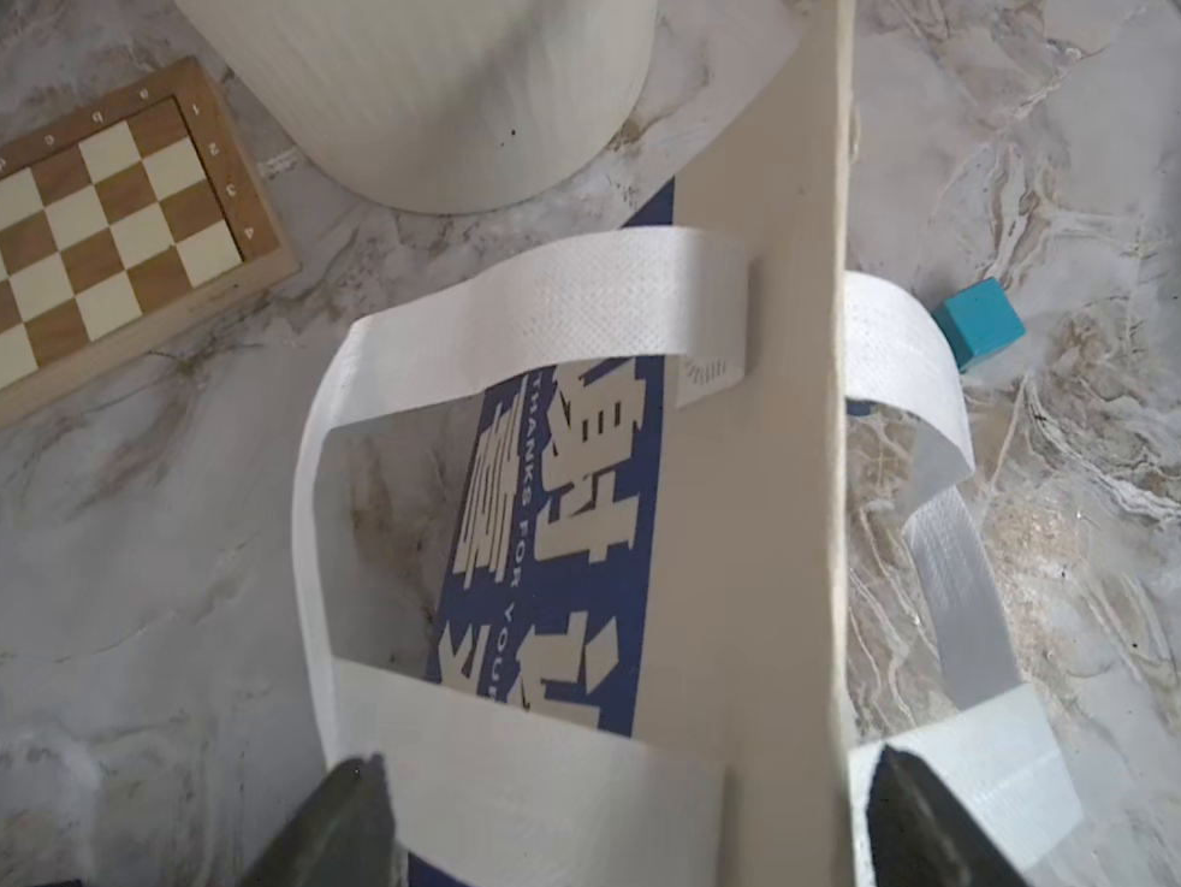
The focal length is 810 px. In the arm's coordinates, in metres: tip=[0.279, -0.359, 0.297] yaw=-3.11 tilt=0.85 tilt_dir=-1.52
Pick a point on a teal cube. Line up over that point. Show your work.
Teal cube: at (980, 325)
Where the gripper would land: (639, 766)
Error right in the image ≈ 0.157 m
Error up in the image ≈ 0.155 m
Image right, in the arm's axes = (cos(yaw), sin(yaw)) = (cos(-3.11), sin(-3.11)) = (-1.000, -0.032)
Image up, in the arm's axes = (-sin(yaw), cos(yaw)) = (0.032, -1.000)
Move = error right * image right + error up * image up = 0.157 * (-1.000, -0.032) + 0.155 * (0.032, -1.000) = (-0.152, -0.160) m
New position = tip + move = (0.279, -0.359) + (-0.152, -0.160) = (0.127, -0.519) m
Distance to move = sqrt((-0.152)^2 + (-0.160)^2) = 0.221 m
Lined up already (within 0.02 m)? 0.221 >= 0.02, so no
